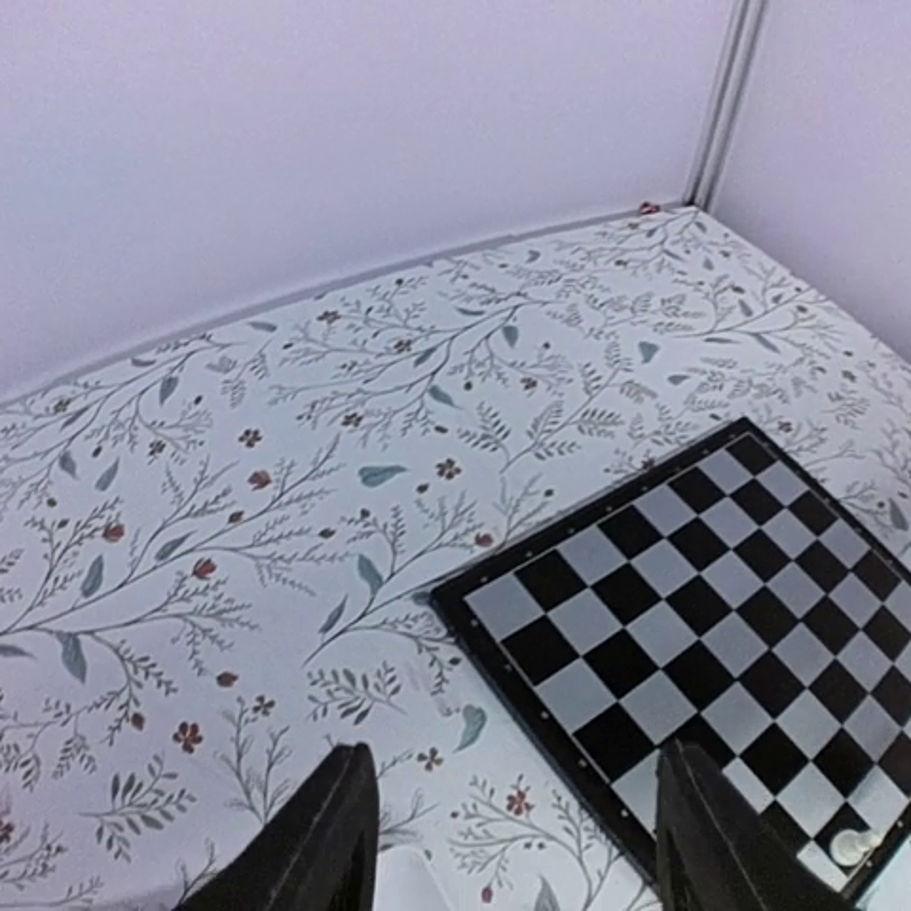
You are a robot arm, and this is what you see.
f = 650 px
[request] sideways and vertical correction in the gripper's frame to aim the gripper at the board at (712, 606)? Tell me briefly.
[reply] You'd move 11.5 cm right and 15.3 cm down.
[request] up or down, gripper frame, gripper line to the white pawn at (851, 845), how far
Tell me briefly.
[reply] The white pawn at (851, 845) is 21.0 cm down.
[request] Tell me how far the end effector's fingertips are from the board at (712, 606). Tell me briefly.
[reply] Around 29.5 cm, I'd say.
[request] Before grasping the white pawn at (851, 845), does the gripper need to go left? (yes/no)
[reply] No
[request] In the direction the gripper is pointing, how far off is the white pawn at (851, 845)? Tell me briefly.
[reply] 8.5 cm forward.
